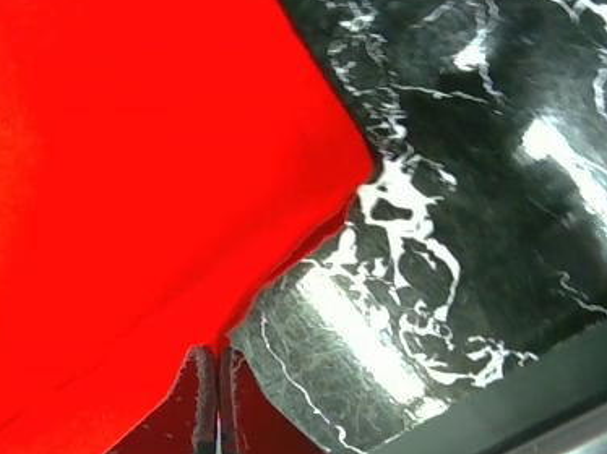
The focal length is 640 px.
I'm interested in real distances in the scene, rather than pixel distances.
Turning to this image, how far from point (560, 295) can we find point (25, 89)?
0.261 meters

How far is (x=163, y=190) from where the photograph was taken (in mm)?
297

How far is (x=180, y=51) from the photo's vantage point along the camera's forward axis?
28.0 cm

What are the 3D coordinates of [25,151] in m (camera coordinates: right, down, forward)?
(-0.141, -0.039, 0.311)

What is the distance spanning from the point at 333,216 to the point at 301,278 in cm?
3.4

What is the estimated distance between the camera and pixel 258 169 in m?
0.285

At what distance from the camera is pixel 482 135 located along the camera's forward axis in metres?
0.265

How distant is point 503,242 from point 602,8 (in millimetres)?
91

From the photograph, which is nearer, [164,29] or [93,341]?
[164,29]

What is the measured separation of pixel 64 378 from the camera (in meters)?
0.346

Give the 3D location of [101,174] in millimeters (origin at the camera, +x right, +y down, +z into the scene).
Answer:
(-98, -26, 303)

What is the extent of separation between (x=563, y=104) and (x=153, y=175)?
0.570 feet

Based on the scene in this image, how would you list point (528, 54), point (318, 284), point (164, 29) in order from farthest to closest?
point (318, 284), point (164, 29), point (528, 54)

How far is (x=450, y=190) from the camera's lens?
0.900 ft

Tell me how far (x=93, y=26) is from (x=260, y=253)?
0.128 metres

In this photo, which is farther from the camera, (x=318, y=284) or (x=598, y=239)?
(x=318, y=284)

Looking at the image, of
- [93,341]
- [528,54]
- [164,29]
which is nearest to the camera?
[528,54]

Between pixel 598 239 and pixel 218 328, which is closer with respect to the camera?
pixel 598 239

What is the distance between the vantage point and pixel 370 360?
0.996ft

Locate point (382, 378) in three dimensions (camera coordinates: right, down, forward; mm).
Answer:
(37, 73, 304)

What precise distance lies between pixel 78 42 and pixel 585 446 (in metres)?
0.290

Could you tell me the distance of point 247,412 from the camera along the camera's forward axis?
4.02 inches

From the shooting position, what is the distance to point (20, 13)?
0.293 meters
